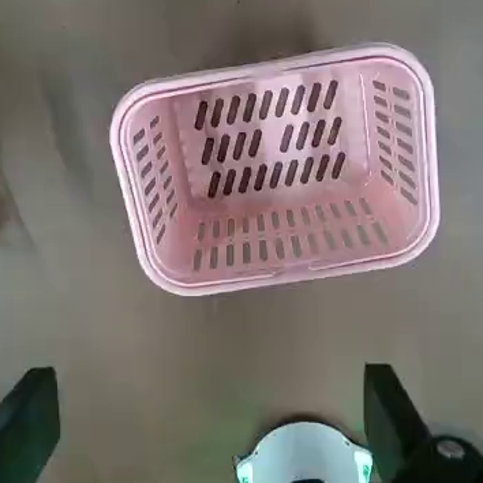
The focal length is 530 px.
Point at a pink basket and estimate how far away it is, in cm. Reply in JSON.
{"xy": [277, 171], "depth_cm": 61.3}
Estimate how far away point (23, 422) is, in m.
0.116
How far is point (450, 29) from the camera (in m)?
0.564
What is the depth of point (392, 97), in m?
0.509
